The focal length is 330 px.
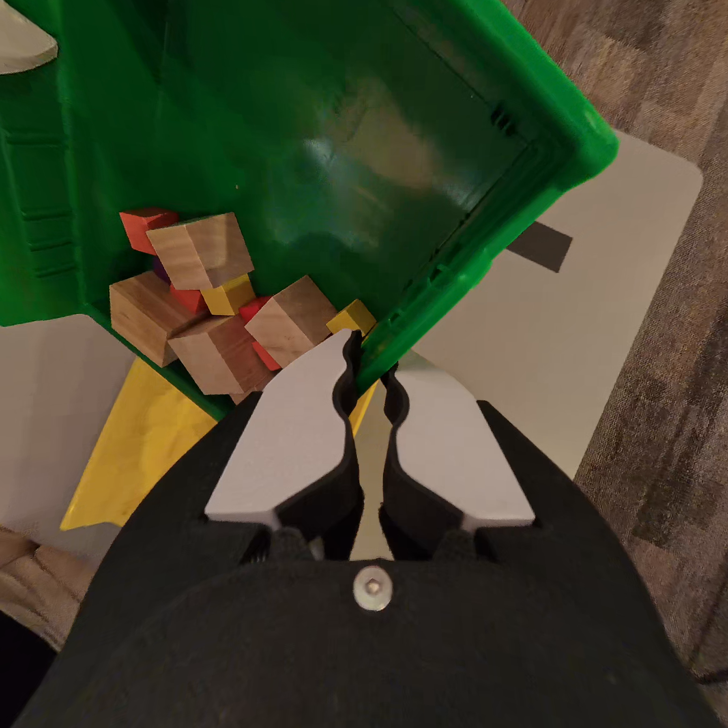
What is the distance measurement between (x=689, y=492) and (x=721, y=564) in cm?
25.3

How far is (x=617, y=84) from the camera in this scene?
1.082 meters

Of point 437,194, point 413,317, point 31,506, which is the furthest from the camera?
point 31,506

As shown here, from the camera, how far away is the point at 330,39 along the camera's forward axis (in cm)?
14.2

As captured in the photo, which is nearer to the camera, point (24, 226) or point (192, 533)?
point (192, 533)

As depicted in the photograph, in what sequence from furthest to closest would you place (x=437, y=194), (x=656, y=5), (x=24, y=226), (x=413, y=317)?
1. (x=656, y=5)
2. (x=24, y=226)
3. (x=437, y=194)
4. (x=413, y=317)

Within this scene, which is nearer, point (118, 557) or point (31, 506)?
point (118, 557)

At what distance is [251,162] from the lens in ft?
0.607

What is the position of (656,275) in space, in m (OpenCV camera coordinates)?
(0.360, -0.109, 0.392)

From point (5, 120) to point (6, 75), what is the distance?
1.9 centimetres

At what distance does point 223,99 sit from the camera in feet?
0.573

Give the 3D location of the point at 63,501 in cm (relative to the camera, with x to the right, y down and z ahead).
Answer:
(-36.5, 16.7, 40.8)

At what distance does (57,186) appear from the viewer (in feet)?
0.600

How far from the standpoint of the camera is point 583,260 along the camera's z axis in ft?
1.297

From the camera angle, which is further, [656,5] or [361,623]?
[656,5]

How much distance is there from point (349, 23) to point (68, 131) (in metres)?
0.151

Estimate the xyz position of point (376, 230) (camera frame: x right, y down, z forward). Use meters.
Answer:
(0.007, -0.071, 0.173)

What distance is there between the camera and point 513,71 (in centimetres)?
6.6

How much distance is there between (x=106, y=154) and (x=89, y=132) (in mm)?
12

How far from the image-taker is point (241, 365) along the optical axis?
0.728 feet

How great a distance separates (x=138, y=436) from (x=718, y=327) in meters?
1.599

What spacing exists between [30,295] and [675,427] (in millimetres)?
1519

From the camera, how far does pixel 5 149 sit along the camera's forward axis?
0.521ft
